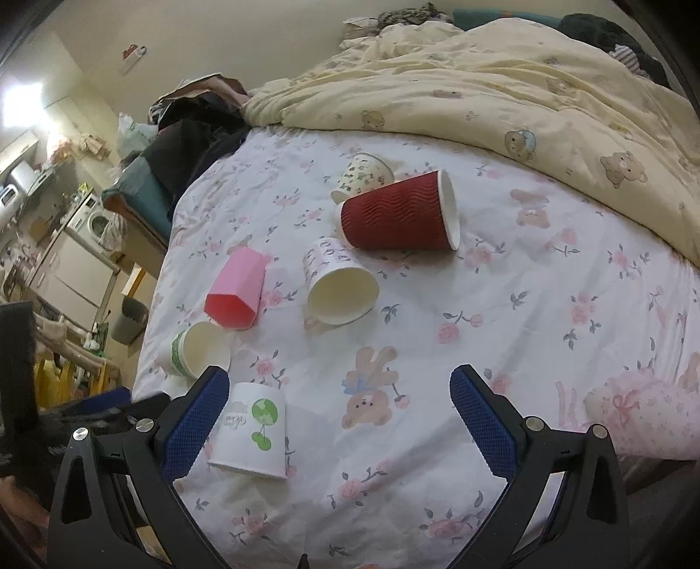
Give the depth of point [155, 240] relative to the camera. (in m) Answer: The depth is 0.570 m.
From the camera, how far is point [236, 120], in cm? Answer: Close to 93.9 cm.
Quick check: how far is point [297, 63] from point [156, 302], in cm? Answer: I get 140.9 cm.
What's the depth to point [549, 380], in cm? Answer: 15.7 cm from the camera.
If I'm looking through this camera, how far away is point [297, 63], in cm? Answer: Roughly 105.2 cm from the viewpoint.
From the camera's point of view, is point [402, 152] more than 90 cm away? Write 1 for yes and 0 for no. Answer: 0
